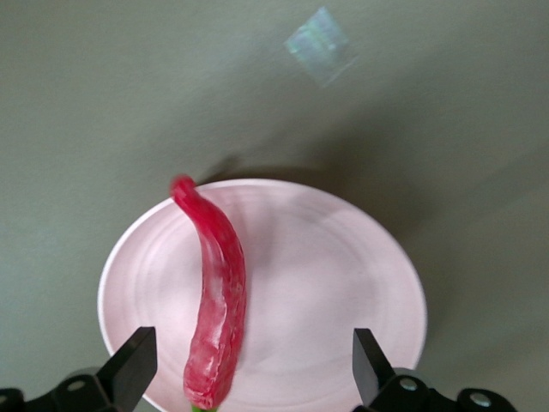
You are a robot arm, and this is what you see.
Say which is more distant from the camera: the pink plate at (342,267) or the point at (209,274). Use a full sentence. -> Comparing how far the pink plate at (342,267) and the point at (209,274) are from the camera, the farther is the pink plate at (342,267).
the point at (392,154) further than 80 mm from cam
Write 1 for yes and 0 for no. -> 1
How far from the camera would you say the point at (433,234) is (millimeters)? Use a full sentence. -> Relative to the camera, the point at (433,234) sits at a depth of 197 mm.
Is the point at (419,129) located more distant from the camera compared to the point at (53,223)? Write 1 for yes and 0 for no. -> 0
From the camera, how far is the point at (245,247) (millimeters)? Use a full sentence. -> The camera is separated from the point at (245,247) by 199 mm.
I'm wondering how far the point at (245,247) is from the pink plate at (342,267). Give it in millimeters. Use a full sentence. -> The vector from the pink plate at (342,267) to the point at (245,247) has a length of 59 mm.
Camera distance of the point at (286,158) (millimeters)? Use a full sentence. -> Measured from the camera, the point at (286,158) is 184 mm away.
